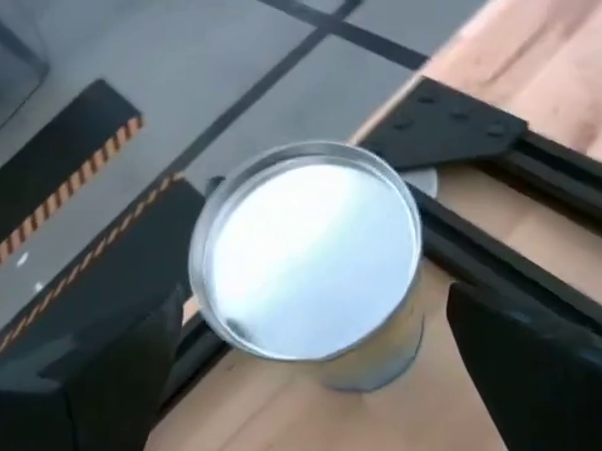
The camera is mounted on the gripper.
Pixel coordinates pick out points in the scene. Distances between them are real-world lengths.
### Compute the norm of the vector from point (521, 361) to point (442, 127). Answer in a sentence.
A straight line from point (521, 361) to point (442, 127) would be 0.152m long.

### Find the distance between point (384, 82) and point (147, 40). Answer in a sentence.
From point (384, 82) to point (147, 40) it is 0.968m.

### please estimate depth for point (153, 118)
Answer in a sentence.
Relative to the camera, point (153, 118) sits at a depth of 1.284m.

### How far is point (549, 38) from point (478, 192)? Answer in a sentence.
As the crow flies, point (549, 38) to point (478, 192) is 0.112m.

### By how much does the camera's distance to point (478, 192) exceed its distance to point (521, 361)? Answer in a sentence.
Along the optical axis, point (478, 192) lies beyond point (521, 361) by 0.130m.

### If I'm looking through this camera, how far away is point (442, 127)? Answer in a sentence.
From the lens, point (442, 127) is about 0.210m away.

